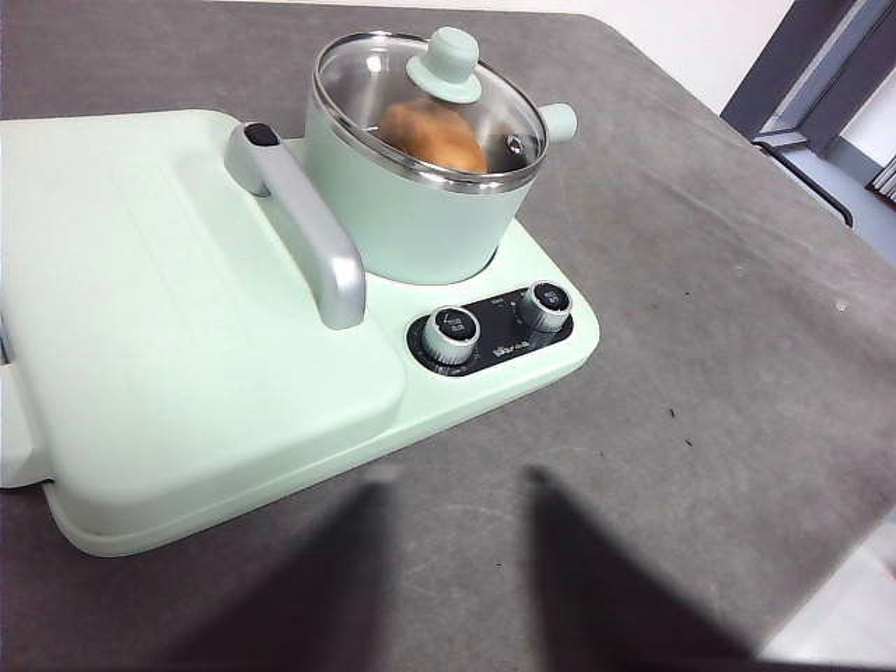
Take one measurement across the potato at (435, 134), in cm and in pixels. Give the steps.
True size ≈ 7.4 cm
Edges: (383, 113), (485, 154)
Apparent size = √((485 - 383)² + (154 - 113)²) = 110 px
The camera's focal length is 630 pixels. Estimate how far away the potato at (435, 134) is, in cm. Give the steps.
Distance = focal length × true size / apparent size = 630 × 7.4 / 110 = 42.4 cm
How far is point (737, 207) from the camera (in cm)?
77.1
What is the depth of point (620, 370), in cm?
52.3
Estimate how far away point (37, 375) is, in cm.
27.3
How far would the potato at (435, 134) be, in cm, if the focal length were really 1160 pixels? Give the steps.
Distance = focal length × true size / apparent size = 1160 × 7.4 / 110 = 78.0 cm
